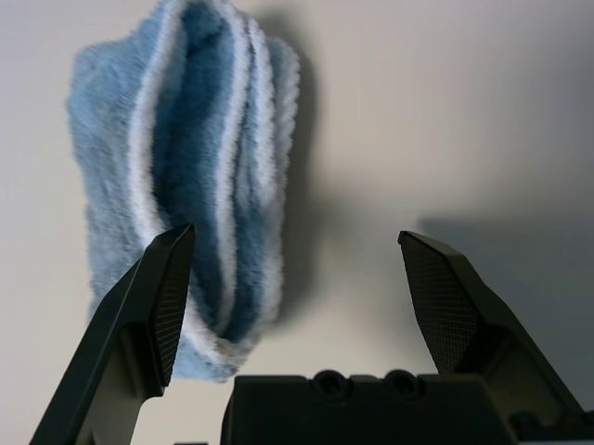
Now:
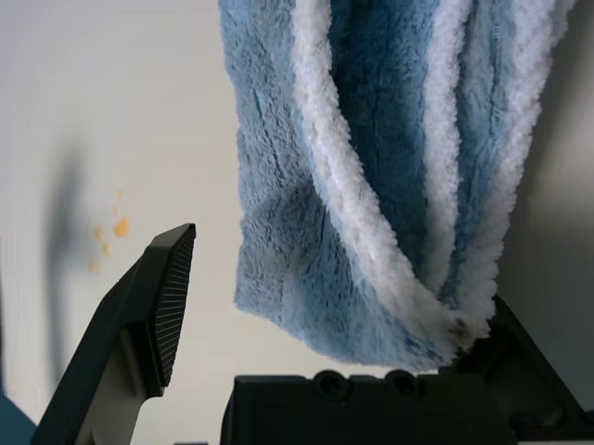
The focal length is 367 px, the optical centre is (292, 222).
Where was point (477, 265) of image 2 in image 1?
[251, 303]
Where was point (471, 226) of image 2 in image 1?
[248, 280]
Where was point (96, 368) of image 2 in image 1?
on the gripper
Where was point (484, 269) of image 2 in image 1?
[255, 305]
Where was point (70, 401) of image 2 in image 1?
on the gripper
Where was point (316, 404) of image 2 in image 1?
on the gripper
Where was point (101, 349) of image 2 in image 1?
on the gripper
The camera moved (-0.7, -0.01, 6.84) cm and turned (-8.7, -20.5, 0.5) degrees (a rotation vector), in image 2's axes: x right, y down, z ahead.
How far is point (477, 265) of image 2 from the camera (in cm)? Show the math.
Same point in image 1: (251, 303)
Lens distortion: small
Without the rotation = (251, 303) rotated by (8.7, 20.5, -0.5) degrees = (385, 247)
Parallax in x = 385 - 477 = -92 px
Pixels from centre = 385 - 292 = 93 px
Depth = (focal length * move right - pixels from centre * move ahead) / parallax = (367 * (-0.7) - 93 * 6.84) / (-92) = (-256.9 - 636.12) / (-92) = -893.02 / (-92) = 9.7 cm
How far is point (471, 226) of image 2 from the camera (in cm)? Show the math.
Same point in image 1: (248, 280)
Lens distortion: small
Without the rotation = (248, 280) rotated by (8.7, 20.5, -0.5) degrees = (381, 224)
Parallax in x = 381 - 471 = -90 px
Pixels from centre = 381 - 292 = 89 px
Depth = (focal length * move right - pixels from centre * move ahead) / parallax = (367 * (-0.7) - 89 * 6.84) / (-90) = (-256.9 - 608.76) / (-90) = -865.66 / (-90) = 9.6 cm
